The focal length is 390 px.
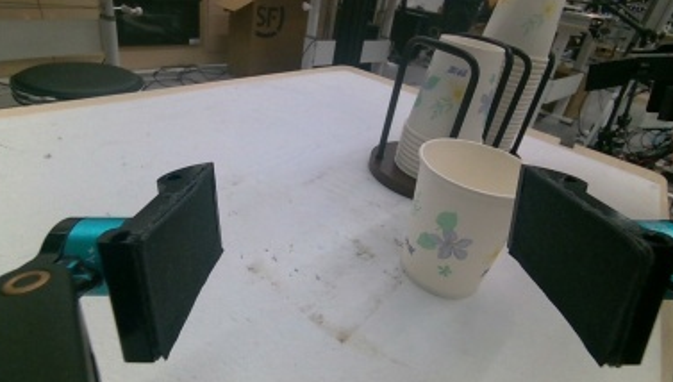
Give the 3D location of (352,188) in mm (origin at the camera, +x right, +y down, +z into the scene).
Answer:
(14, -2, 343)

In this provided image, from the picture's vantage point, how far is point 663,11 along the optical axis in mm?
1518

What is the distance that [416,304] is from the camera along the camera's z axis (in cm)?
23.5

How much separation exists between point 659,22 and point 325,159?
183.8 centimetres

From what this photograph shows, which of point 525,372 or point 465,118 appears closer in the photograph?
point 525,372

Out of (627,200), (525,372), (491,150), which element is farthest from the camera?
(627,200)

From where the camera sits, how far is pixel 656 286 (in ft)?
0.214

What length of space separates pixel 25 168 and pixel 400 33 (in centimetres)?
326.4

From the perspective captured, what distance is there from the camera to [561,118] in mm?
2948

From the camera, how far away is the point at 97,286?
7.4cm

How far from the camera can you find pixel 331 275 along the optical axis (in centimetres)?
24.4

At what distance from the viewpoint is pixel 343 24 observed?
156.0 centimetres

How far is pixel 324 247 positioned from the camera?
0.876 feet

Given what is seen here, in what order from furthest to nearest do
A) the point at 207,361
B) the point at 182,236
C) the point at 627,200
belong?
the point at 627,200 → the point at 207,361 → the point at 182,236

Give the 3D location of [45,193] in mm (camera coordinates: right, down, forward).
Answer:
(-203, 2, 265)

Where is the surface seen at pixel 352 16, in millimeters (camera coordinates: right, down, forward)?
(64, -699, 1539)

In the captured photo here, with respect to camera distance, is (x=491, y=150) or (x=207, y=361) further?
(x=491, y=150)

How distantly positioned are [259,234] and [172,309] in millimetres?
189

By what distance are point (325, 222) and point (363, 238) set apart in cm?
3.1

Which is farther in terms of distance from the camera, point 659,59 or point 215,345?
point 659,59

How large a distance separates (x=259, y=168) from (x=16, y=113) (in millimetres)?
243

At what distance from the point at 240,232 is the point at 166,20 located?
2.844 m

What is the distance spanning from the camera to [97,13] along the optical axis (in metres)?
1.877
